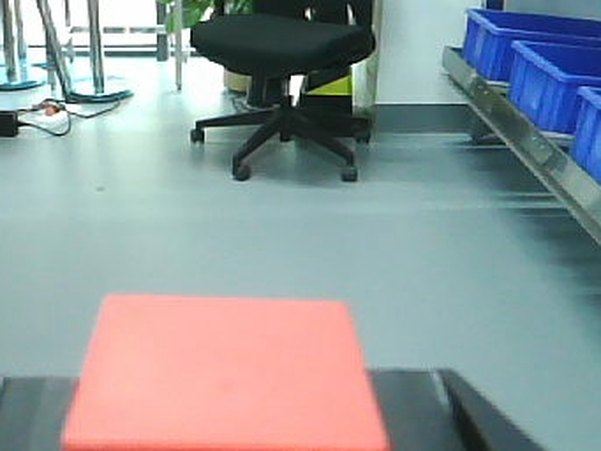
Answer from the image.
The depth of point <104, 136> exceeds that of point <439, 342> by 1.2m.
Between point <104, 136> and point <529, 184>, the distance is 1.5m.
Point <319, 393> has a depth from the camera of 0.1m.
From the lens, point <464, 140> is about 3.2m away.
From where the picture was taken, point <529, 184> is about 2.8m away.
